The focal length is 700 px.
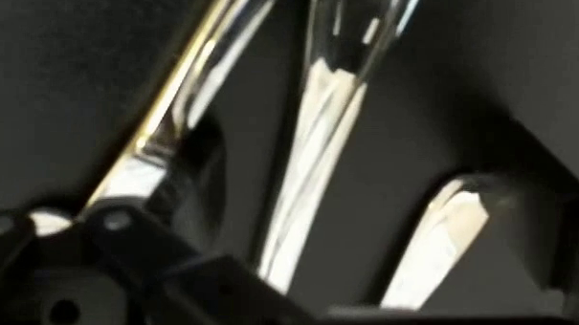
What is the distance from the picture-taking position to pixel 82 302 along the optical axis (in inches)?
4.50

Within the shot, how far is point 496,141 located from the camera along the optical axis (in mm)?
175

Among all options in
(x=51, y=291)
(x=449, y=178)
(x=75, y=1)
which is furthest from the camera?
(x=449, y=178)

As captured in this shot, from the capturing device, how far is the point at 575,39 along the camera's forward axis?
16.2 centimetres

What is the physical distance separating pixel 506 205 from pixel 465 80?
0.033 m

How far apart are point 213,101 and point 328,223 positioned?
47 mm

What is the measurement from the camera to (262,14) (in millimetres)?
143

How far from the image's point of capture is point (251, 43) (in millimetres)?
147

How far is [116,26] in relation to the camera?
0.139m

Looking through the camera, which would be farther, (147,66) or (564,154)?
(564,154)

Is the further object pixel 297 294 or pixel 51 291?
pixel 297 294

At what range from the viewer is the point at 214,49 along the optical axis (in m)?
0.145

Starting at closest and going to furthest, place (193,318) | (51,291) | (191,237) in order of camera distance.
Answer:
(193,318)
(51,291)
(191,237)

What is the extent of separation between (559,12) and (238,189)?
0.082 meters

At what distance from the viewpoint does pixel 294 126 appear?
0.522 feet

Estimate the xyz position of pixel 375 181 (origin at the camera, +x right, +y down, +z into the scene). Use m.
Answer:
(0.021, 0.004, 0.175)

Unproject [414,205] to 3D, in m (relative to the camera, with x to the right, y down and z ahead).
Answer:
(0.031, 0.010, 0.182)

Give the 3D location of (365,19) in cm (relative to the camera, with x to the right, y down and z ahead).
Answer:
(1.6, -3.0, 14.9)

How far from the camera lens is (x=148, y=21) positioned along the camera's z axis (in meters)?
0.139

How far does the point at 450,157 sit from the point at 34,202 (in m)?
0.099

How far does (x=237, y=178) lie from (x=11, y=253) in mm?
69

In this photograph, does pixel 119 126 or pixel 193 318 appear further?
pixel 119 126
